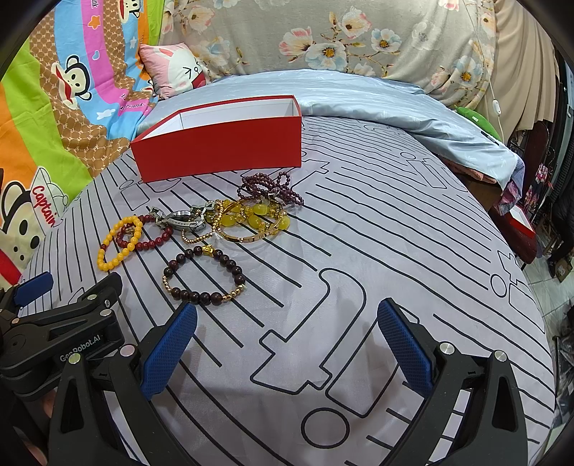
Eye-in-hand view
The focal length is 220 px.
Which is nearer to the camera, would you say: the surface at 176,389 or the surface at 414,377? The closer one is the surface at 414,377.
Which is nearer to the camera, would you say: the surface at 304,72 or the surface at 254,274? The closer one is the surface at 254,274.
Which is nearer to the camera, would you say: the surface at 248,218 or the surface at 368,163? The closer one is the surface at 248,218.
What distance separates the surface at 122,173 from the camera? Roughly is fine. Close to 30 cm.
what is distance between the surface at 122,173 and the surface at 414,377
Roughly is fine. 45 cm
